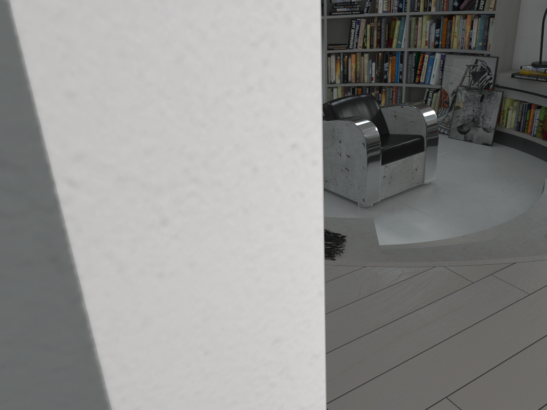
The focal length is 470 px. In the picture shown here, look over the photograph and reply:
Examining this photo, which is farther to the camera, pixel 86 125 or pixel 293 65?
pixel 293 65

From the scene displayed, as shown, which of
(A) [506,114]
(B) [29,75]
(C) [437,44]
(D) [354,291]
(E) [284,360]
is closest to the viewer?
(B) [29,75]

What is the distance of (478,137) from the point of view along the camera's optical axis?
4.89m

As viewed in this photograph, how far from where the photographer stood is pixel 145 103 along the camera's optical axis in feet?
0.79

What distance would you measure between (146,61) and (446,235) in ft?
10.5

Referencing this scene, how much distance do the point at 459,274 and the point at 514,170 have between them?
10.2 ft

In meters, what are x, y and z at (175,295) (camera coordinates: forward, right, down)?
(0.28, -0.06, 0.06)

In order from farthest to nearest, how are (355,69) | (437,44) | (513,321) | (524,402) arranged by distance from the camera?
(355,69) → (437,44) → (513,321) → (524,402)

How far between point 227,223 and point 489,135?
5.06m

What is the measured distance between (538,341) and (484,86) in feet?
13.6

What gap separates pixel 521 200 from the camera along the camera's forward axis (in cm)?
360

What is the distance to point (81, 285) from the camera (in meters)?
0.25

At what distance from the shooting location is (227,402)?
33 cm

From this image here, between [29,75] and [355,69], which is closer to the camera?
[29,75]

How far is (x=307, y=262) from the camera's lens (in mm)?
331

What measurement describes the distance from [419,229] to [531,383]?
221cm

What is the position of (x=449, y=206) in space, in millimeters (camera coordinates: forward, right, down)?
(3570, 1327, 117)

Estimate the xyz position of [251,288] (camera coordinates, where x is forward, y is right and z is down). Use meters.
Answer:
(0.31, -0.01, 0.06)

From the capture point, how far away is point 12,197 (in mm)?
222

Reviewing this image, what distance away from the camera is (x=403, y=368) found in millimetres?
1154

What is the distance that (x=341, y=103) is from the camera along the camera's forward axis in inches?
154

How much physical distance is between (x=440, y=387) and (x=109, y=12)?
3.69 ft

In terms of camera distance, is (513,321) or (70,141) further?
(513,321)
